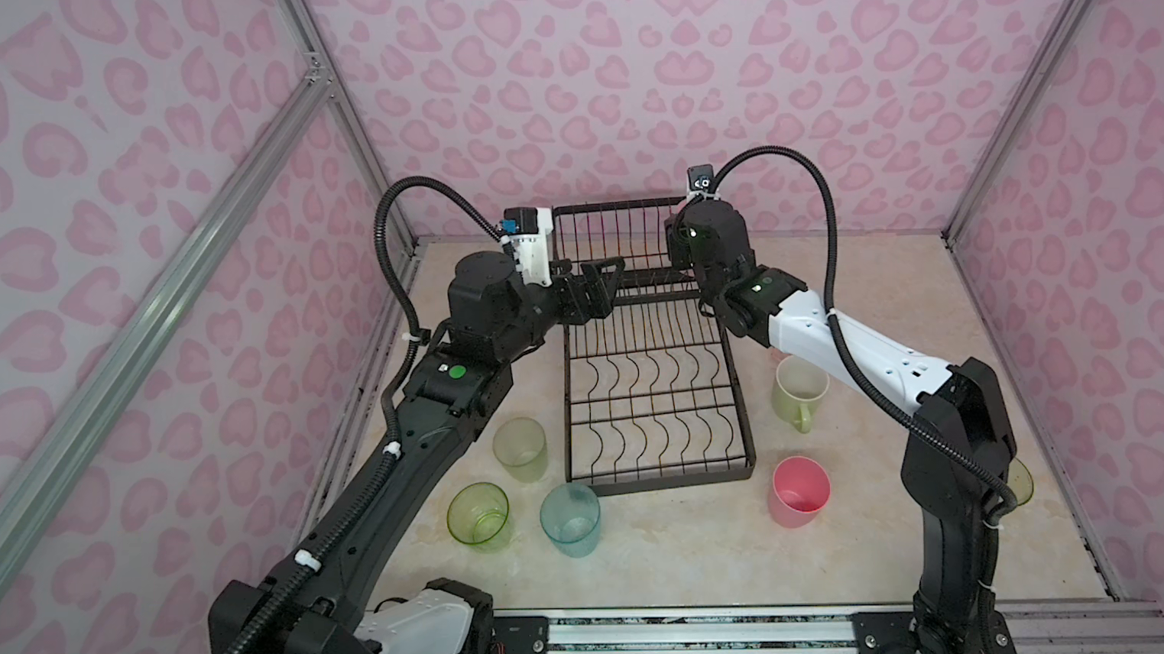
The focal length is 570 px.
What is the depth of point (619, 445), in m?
0.914
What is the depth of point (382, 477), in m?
0.463
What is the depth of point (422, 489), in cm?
48.7
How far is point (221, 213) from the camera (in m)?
0.713
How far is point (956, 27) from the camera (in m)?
0.925
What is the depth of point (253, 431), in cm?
81.2
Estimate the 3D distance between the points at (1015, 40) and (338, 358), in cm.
127.7
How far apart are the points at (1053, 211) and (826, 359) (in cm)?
67.5
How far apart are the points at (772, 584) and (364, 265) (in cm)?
91.4
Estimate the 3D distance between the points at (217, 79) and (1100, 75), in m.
1.257
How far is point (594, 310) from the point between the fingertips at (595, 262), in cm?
9.6
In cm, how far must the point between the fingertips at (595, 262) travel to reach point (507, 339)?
18.6
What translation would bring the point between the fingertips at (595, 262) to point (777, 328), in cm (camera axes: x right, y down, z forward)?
20.8, 7.6, -12.9
